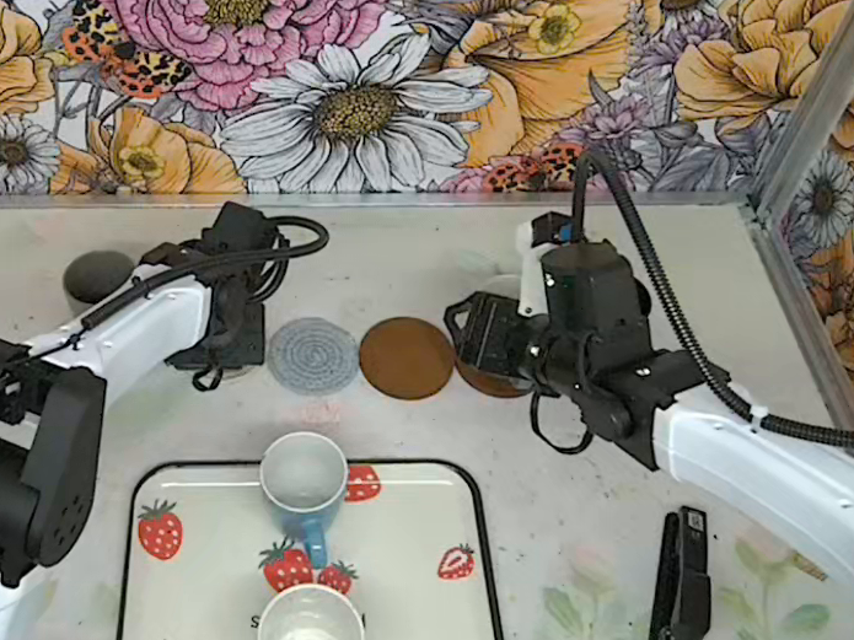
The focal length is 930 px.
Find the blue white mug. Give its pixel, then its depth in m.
(305, 473), 0.928 m
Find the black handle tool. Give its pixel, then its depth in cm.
(681, 613), 83.5 cm
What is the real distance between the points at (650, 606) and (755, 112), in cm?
65.9
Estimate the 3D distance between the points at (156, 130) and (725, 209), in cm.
77.1
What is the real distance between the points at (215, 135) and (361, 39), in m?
0.234
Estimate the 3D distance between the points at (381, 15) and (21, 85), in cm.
44.9
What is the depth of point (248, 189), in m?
1.296
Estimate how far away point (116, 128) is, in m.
1.202
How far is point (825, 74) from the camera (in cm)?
112.1
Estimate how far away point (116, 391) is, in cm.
64.8
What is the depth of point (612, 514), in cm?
96.0
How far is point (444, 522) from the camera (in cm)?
93.8
